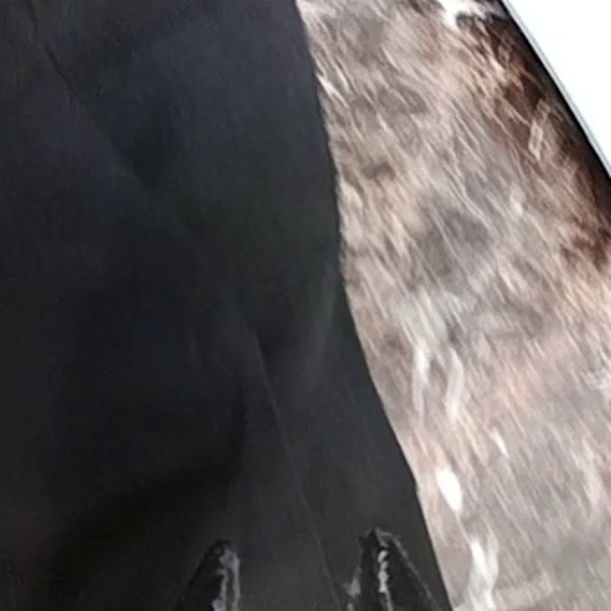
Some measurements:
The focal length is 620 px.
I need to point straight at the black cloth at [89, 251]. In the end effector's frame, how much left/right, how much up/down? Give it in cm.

4.8 left / 2.8 up

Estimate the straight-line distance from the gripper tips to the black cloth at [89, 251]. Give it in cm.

8.2

